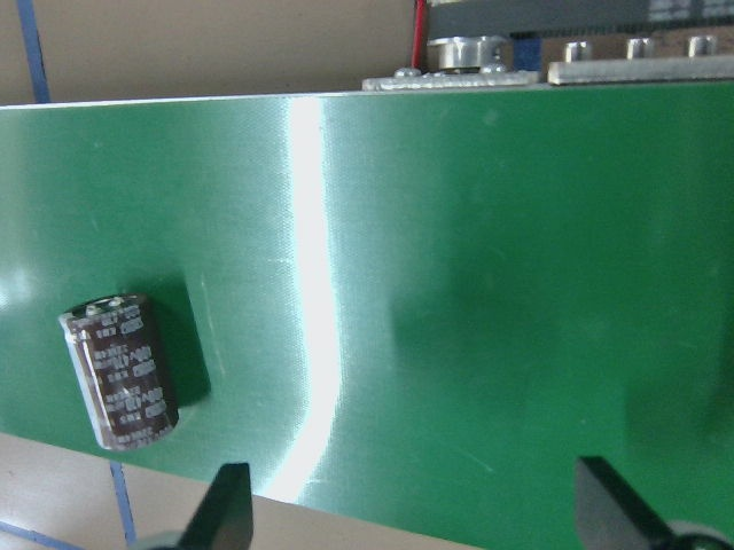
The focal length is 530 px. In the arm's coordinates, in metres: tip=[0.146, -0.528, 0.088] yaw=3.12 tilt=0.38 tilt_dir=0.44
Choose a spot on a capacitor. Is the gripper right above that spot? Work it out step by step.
Capacitor: at (112, 340)
Where the gripper would land: (426, 434)
Error right in the picture ≈ -0.110 m
Error up in the picture ≈ 0.028 m
Picture right, in the arm's axes = (cos(yaw), sin(yaw)) = (cos(3.12), sin(3.12)) = (-1.000, 0.022)
Picture up, in the arm's axes = (-sin(yaw), cos(yaw)) = (-0.022, -1.000)
Move = error right × picture right + error up × picture up = -0.110 × (-1.000, 0.022) + 0.028 × (-0.022, -1.000) = (0.109, -0.030) m
Goal = tip + move = (0.146, -0.528) + (0.109, -0.030) = (0.255, -0.558) m
Distance to move = √(0.109² + (-0.030)²) = 0.113 m
Lined up (within 0.02 m)? 0.113 ≥ 0.02, so no
